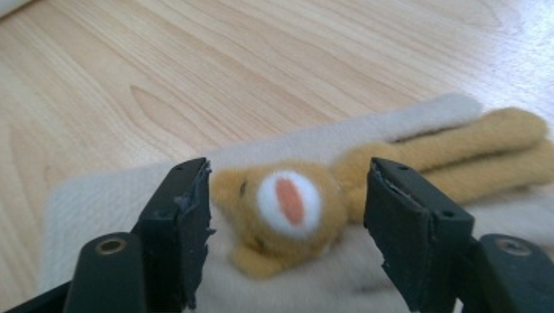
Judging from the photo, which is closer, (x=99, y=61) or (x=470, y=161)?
(x=470, y=161)

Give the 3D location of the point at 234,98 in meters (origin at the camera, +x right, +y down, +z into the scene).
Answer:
(-0.021, -0.029, 0.169)

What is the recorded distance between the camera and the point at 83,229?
0.131 metres

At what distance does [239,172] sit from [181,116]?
50mm

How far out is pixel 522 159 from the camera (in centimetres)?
14.5

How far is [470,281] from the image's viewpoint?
0.224ft

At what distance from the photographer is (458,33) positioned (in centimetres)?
20.0

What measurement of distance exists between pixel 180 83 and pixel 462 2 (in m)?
0.178

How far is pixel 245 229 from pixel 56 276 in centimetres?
7.3

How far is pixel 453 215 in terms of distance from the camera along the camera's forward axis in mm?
71

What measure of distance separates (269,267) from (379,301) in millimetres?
39

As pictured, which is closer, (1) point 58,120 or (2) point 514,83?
(1) point 58,120

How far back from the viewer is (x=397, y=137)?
16.0 centimetres

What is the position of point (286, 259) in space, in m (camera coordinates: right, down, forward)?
(0.003, 0.038, 0.124)

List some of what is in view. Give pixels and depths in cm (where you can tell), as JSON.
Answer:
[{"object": "cream cloth", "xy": [100, 204], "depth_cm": 13.7}, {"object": "small orange-brown plush toy", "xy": [297, 212]}]

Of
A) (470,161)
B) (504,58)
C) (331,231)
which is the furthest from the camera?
(504,58)

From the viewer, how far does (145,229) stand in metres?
0.068

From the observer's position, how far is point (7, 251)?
4.96 inches
